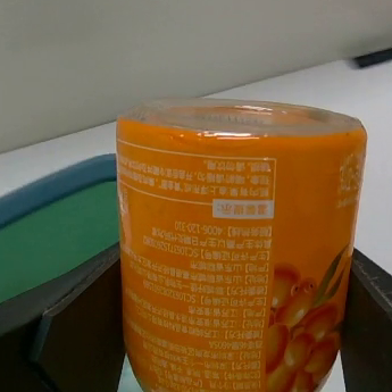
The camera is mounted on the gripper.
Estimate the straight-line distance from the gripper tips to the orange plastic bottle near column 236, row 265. 0.052 m
